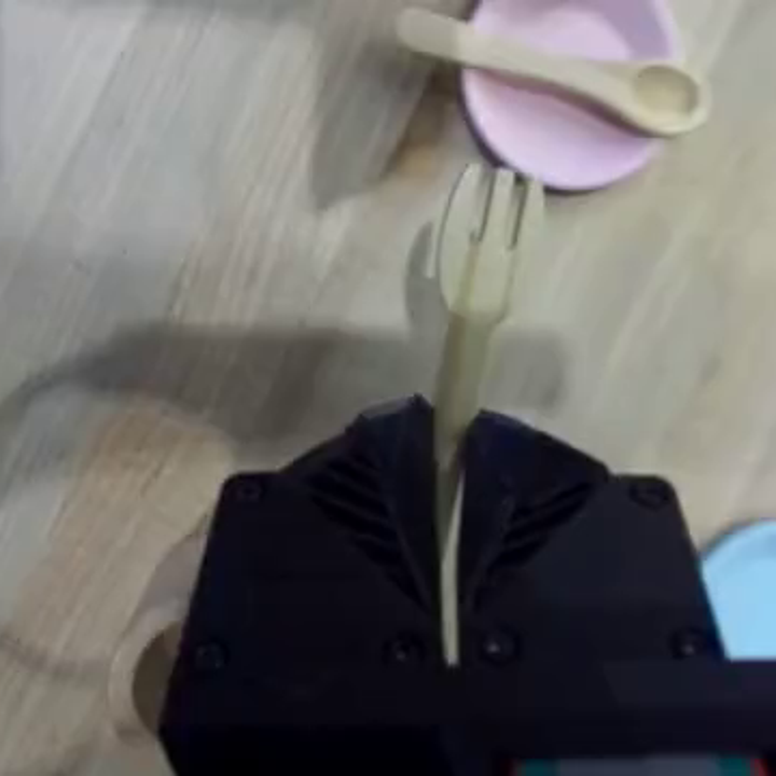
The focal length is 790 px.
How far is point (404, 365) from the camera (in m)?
0.282
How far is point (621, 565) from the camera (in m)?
0.149
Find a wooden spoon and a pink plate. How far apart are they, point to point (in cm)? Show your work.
Wooden spoon: at (643, 89), depth ≈ 26.8 cm
Pink plate: at (544, 132), depth ≈ 27.1 cm
Gap across the image ≈ 3.6 cm
Depth gap = 27.1 - 26.8 = 0.3 cm
Straight-line distance = √(gap across the image² + depth gap²) = √(3.6² + 0.3²) = 3.6 cm
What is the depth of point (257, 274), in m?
0.269
